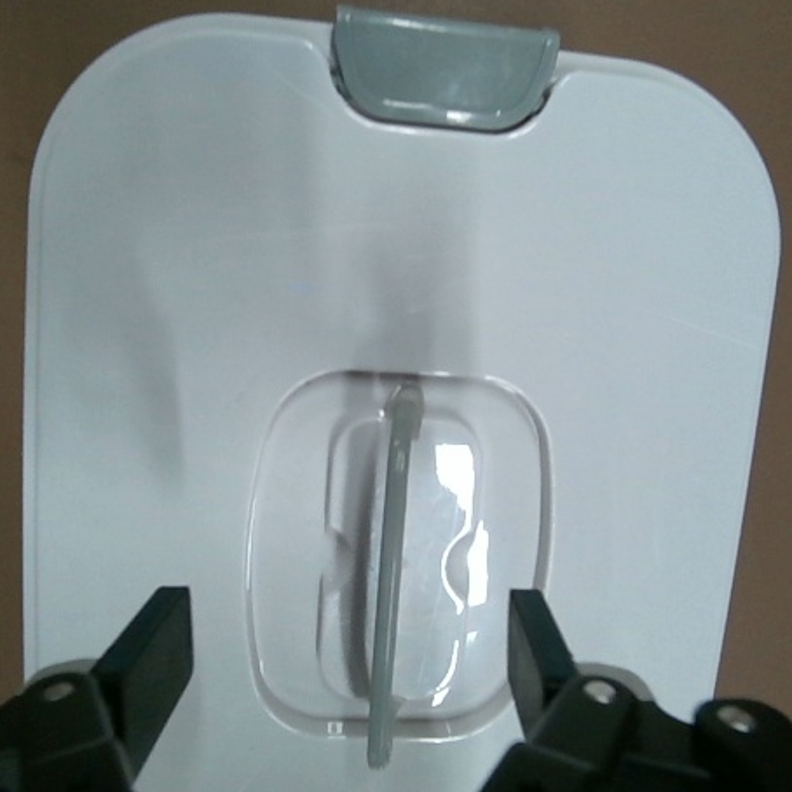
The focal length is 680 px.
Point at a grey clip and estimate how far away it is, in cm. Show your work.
Location: (407, 68)
Edges: (335, 60), (547, 84)
Span in the image = sqrt((547 - 335)^2 + (84 - 60)^2) = 213 px
True span: about 6.0 cm
Distance = focal length * true span / span in the image = 680 * 6.0 / 213 = 19.2 cm
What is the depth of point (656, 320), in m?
0.21
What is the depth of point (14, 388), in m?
0.34
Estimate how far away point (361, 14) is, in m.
0.18
